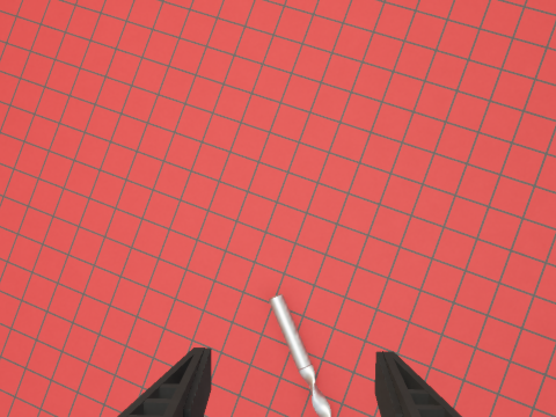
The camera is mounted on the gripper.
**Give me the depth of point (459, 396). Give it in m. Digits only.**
0.310

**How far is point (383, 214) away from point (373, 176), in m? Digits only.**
0.020

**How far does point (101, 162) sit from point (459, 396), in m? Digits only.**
0.222

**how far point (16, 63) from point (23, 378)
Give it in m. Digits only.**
0.178

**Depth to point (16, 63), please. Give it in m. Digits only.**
0.368

